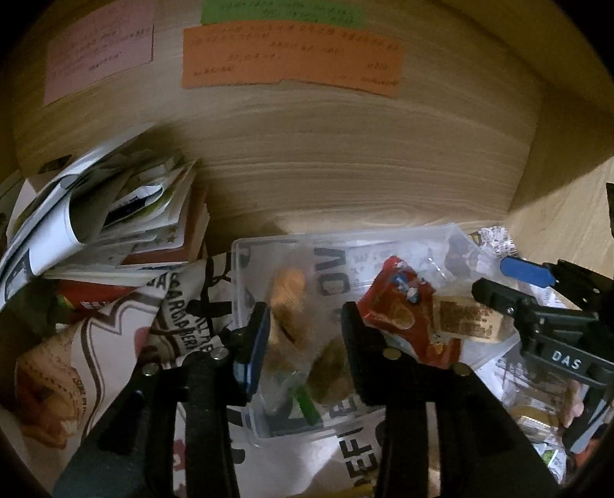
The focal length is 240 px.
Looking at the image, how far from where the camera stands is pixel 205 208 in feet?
0.667

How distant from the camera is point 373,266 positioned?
28.6 centimetres

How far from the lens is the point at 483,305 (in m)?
0.137

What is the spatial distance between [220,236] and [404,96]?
0.251 m

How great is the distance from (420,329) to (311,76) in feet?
0.779

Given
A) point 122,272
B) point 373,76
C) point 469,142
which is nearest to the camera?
point 122,272

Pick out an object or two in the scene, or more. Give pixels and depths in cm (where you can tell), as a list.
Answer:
- clear plastic bin (244, 269)
- red snack packet (399, 308): 18.6 cm
- wooden back wall (345, 161): 23.3 cm

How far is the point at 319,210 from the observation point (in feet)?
0.867

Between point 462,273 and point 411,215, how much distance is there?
0.339 ft

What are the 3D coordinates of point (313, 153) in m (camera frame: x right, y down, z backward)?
(0.007, -0.094, -0.220)

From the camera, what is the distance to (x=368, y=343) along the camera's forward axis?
3.34 inches

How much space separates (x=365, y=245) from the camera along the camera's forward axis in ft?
0.945

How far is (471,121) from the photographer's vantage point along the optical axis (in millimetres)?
218

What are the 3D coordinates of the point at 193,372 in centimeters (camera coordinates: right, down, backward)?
(-3.9, 4.3, -6.7)

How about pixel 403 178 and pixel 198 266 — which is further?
pixel 403 178

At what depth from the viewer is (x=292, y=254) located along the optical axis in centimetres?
25.2

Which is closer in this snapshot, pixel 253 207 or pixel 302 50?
pixel 302 50

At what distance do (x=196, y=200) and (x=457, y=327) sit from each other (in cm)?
23.8
